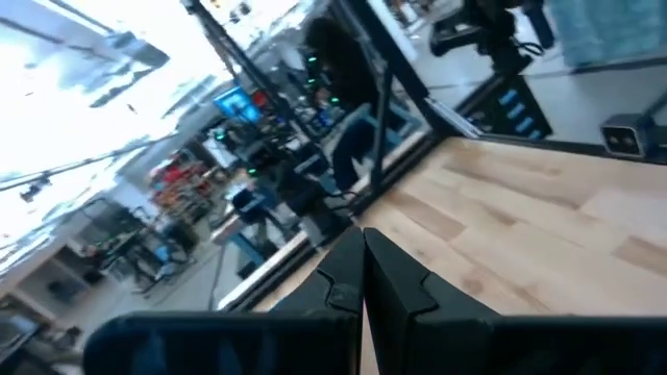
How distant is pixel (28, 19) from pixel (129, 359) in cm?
Taking depth into account, pixel (129, 359) and pixel (28, 19) are 492.6 cm apart.
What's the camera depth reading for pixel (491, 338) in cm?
Along the camera's viewing axis, pixel (491, 338) is 3.5 cm out.
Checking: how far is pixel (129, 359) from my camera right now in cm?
Relative to the camera, pixel (129, 359) sits at a depth of 3.6 cm.
